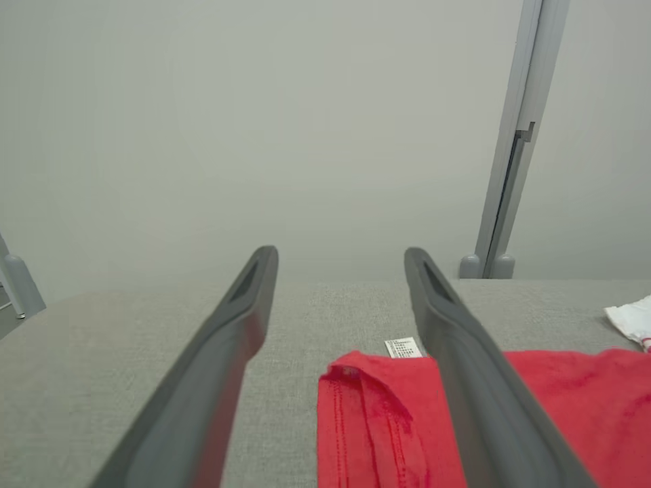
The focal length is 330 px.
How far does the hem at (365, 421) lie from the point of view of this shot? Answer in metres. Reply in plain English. Along the camera's viewing axis, the hem at (365, 421) is 0.221 m out.
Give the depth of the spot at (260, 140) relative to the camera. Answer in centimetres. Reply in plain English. From where the picture was taken, the spot at (260, 140) is about 58.8 cm away.
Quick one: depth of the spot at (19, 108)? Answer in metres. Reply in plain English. The spot at (19, 108) appears at a camera distance of 0.594 m.
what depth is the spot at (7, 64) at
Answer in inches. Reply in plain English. The camera sees the spot at (7, 64) at a depth of 21.9 in.
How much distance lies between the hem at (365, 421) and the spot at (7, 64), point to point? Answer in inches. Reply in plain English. Measured in 3D, the distance from the hem at (365, 421) to the spot at (7, 64) is 30.5 in.
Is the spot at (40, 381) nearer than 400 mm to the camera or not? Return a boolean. True
